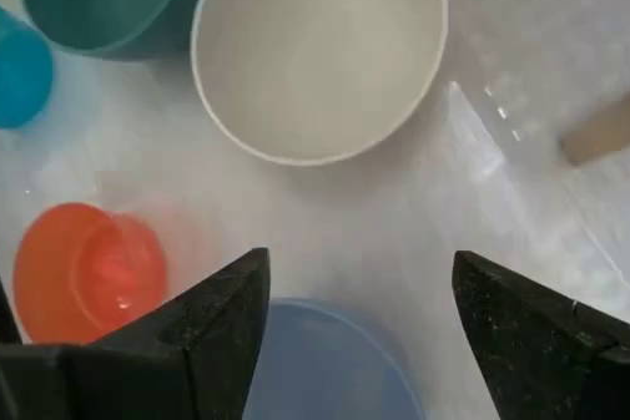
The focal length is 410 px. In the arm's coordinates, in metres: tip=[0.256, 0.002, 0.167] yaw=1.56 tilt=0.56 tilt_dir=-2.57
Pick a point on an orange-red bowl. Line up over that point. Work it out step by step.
Orange-red bowl: at (90, 271)
Where the gripper would land: (426, 250)
Gap right in the image ≈ -0.277 m
Gap up in the image ≈ -0.022 m
Image right, in the arm's axes = (cos(yaw), sin(yaw)) = (cos(1.56), sin(1.56)) = (0.011, 1.000)
Image up, in the arm's axes = (-sin(yaw), cos(yaw)) = (-1.000, 0.011)
Move = gap right * image right + gap up * image up = -0.277 * (0.011, 1.000) + (-0.022) * (-1.000, 0.011) = (0.019, -0.277) m
New position = tip + move = (0.256, 0.002) + (0.019, -0.277) = (0.275, -0.275) m
Length of the move = sqrt(0.019^2 + (-0.277)^2) = 0.278 m
Already lined up (within 0.02 m)? 0.278 >= 0.02, so no
